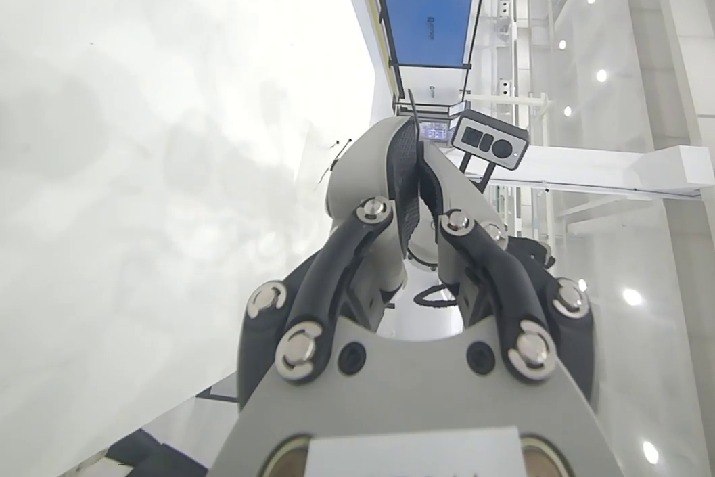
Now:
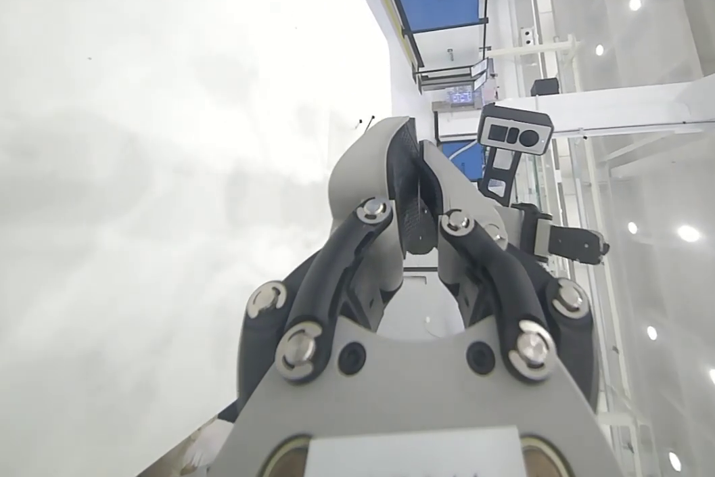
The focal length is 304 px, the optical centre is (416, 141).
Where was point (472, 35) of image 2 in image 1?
[454, 77]
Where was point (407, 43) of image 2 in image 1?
[392, 74]
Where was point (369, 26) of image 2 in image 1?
[361, 53]
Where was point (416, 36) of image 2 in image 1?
[401, 68]
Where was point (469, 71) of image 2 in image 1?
[447, 110]
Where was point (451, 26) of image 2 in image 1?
[436, 66]
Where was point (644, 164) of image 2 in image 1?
[597, 225]
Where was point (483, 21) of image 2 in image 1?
[467, 66]
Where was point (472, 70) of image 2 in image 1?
[450, 110]
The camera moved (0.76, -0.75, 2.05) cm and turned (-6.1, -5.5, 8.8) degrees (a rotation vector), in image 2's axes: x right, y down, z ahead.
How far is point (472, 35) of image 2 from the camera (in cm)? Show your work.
Same point in image 1: (454, 77)
Lens distortion: small
Without the rotation = (454, 77) rotated by (6.1, 5.5, -8.8) degrees = (472, 33)
Disparity in y = 33 − 35 = -2 px, too small to triangulate
Depth by eye ≈ 363.7 cm
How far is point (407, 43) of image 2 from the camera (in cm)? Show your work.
Same point in image 1: (392, 74)
Lens distortion: small
Without the rotation = (392, 74) rotated by (6.1, 5.5, -8.8) degrees = (408, 42)
Disparity in x = 408 − 407 = 1 px, too small to triangulate
Depth by eye ≈ 377.2 cm
